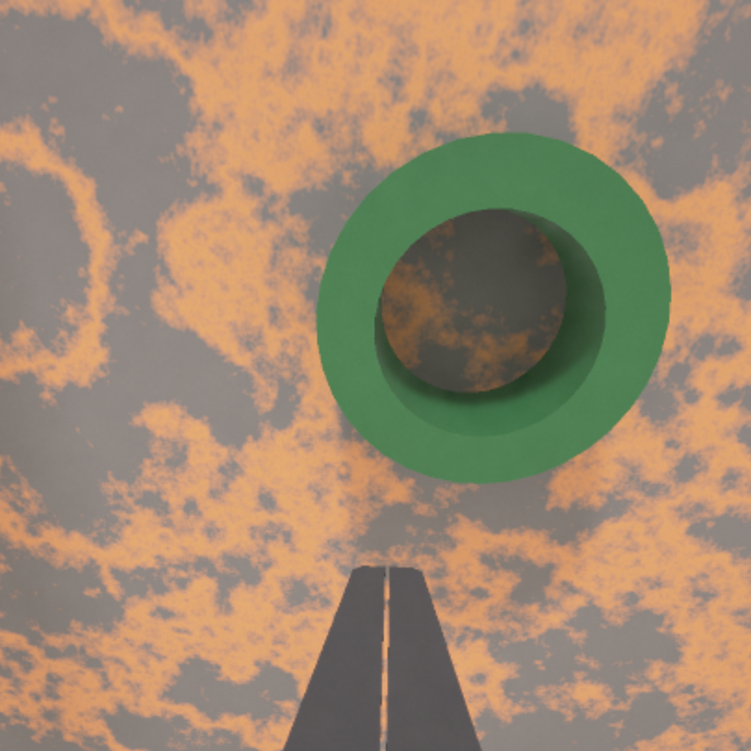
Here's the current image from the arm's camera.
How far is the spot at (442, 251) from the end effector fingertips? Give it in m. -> 0.153 m
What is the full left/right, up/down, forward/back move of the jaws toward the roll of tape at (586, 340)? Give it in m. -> 0.069 m right, 0.014 m up and 0.111 m forward
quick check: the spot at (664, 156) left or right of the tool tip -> Right
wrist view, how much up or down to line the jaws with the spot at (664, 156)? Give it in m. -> 0.072 m up
